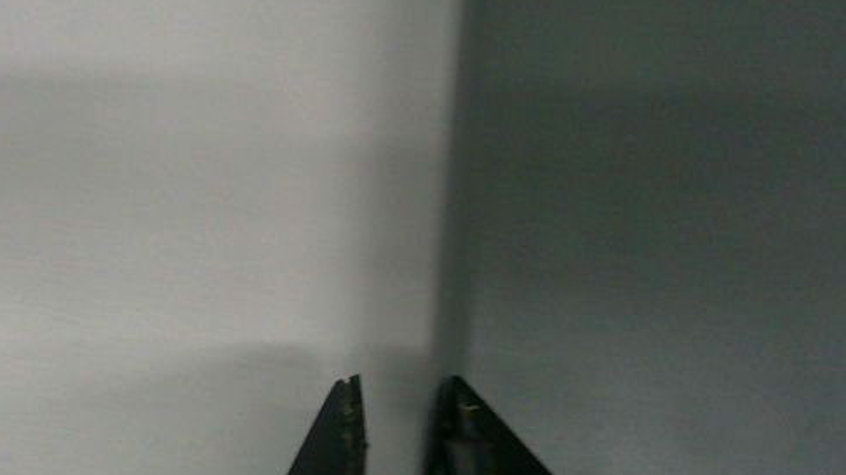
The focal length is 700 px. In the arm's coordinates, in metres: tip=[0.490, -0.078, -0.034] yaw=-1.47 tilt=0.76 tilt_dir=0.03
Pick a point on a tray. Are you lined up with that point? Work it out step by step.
Tray: pixel (664, 162)
Spot straight below the gripper: (385, 400)
Offset right in the image ~ 0.043 m
Offset up in the image ~ 0.034 m
Image right, in the arm's axes = (cos(yaw), sin(yaw)) = (cos(-1.47), sin(-1.47)) = (0.101, -0.995)
Image up, in the arm's axes = (-sin(yaw), cos(yaw)) = (0.995, 0.101)
Move = offset right * image right + offset up * image up = 0.043 * (0.101, -0.995) + 0.034 * (0.995, 0.101) = (0.038, -0.039) m
New position = tip + move = (0.490, -0.078) + (0.038, -0.039) = (0.528, -0.117) m
Distance to move = sqrt(0.038**2 + (-0.039)**2) = 0.054 m
Lined up (within 0.02 m)? 0.054 >= 0.02, so no
